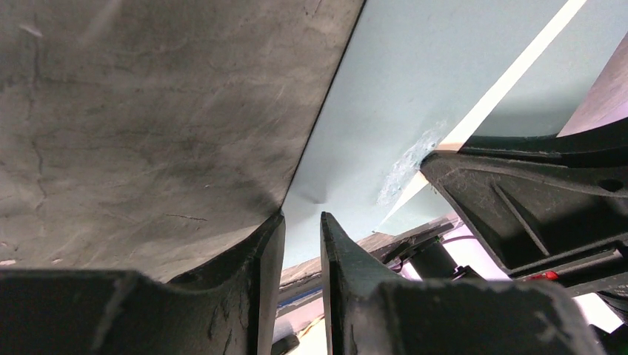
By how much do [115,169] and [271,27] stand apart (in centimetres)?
5.0

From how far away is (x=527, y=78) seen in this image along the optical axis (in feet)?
0.56

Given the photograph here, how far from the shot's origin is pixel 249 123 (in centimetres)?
8.8

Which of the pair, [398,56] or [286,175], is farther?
[286,175]

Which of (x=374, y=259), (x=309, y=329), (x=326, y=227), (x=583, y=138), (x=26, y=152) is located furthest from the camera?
(x=309, y=329)

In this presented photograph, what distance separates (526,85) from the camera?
0.580 ft

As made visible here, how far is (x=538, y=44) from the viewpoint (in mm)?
143

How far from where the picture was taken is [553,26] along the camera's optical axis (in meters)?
0.14

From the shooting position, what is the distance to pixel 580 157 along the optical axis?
15.8 cm

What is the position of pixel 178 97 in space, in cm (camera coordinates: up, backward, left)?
(1.8, -6.9, 2.9)

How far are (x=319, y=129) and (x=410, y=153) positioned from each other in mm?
75

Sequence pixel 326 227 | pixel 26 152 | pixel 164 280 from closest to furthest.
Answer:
pixel 26 152
pixel 326 227
pixel 164 280

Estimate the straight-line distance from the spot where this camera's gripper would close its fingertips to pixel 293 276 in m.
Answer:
0.14

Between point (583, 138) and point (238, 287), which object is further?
point (583, 138)

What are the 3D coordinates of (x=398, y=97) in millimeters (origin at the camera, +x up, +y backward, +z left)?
(30, -117, -31)

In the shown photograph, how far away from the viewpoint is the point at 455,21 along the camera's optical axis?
98mm

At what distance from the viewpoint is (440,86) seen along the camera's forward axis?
126 millimetres

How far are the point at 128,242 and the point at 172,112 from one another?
56 millimetres

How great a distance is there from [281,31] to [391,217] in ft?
0.65

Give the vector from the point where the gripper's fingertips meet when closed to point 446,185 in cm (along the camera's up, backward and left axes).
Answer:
(1.4, -2.1, -7.7)

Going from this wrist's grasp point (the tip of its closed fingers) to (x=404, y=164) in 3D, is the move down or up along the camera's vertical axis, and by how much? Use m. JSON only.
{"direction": "up", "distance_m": 0.026}

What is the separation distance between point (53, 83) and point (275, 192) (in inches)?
3.30

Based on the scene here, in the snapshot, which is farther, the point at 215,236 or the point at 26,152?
the point at 215,236

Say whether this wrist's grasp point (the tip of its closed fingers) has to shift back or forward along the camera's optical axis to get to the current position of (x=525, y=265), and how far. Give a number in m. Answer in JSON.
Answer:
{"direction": "forward", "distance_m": 0.020}

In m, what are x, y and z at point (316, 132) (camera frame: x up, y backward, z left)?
(0.016, -0.108, -0.001)

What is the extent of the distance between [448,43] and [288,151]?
65mm

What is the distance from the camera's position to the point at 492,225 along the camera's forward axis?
0.18m
